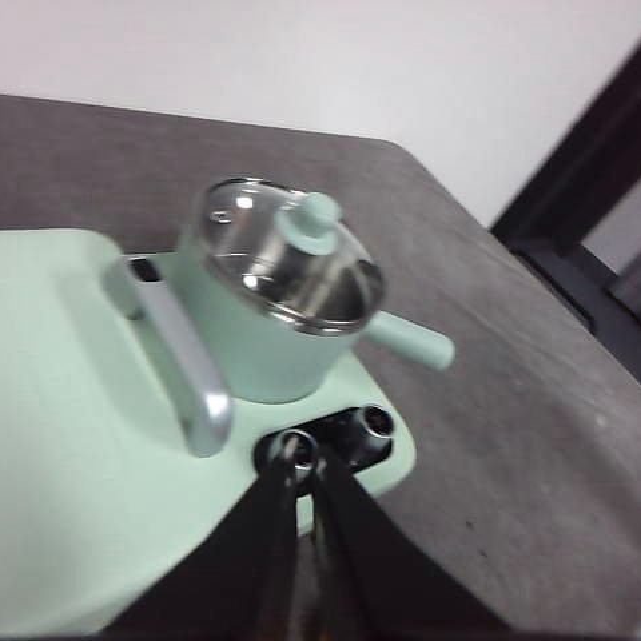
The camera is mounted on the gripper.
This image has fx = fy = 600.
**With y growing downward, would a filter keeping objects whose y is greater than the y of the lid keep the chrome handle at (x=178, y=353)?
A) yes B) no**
A) yes

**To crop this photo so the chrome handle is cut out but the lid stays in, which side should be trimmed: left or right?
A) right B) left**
B) left

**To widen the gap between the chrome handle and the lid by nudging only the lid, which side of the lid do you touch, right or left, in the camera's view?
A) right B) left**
B) left

